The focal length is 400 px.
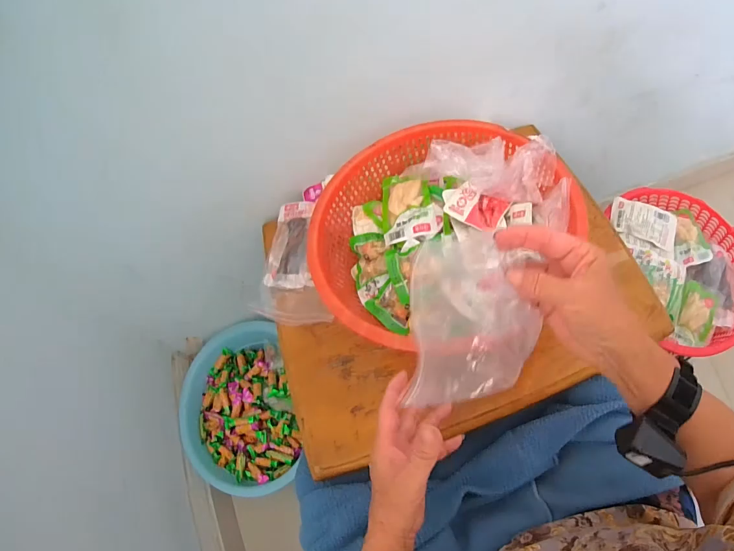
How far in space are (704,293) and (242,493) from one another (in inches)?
46.25

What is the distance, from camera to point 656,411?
25.2 centimetres

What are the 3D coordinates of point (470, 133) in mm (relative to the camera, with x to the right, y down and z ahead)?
(166, -239, 619)

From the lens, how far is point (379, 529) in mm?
303

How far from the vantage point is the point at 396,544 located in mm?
299

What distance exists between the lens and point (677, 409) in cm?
24.1

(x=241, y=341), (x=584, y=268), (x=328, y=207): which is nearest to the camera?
(x=584, y=268)

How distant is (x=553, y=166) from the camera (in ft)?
1.716

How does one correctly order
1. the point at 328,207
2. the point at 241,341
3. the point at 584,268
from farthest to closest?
the point at 241,341 > the point at 328,207 > the point at 584,268

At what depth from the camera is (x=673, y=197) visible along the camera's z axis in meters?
0.684

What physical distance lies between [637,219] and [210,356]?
3.878 ft

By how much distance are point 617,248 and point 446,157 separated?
32.5cm

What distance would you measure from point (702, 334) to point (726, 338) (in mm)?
57

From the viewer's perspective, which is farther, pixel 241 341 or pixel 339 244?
pixel 241 341

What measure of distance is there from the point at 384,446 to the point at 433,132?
0.501 m

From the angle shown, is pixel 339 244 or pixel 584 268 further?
pixel 339 244

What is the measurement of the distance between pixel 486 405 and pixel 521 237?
322mm

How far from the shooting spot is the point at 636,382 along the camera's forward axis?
261mm

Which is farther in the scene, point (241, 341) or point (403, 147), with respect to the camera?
point (241, 341)

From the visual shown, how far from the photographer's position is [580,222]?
469 millimetres

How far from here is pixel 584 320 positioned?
0.267m

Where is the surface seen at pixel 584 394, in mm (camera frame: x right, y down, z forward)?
(346, 192, 551)

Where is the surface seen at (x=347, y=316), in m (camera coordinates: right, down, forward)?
(-0.024, 0.050, 0.493)
